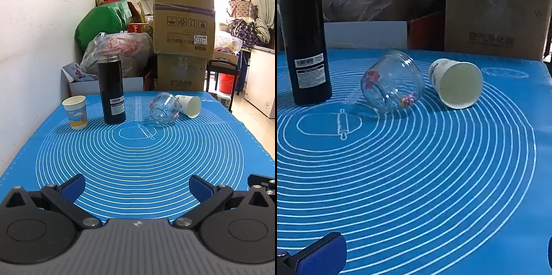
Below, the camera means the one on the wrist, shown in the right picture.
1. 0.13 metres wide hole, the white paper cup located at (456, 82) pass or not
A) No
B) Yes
B) Yes
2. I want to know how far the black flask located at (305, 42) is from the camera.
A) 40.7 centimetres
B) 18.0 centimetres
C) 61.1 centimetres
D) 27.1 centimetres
A) 40.7 centimetres
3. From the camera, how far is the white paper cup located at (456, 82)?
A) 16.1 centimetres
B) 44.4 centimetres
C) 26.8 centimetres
B) 44.4 centimetres
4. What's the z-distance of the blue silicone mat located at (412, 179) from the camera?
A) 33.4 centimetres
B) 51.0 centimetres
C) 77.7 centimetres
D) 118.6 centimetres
A) 33.4 centimetres
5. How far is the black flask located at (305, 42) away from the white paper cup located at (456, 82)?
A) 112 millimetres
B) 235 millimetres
B) 235 millimetres
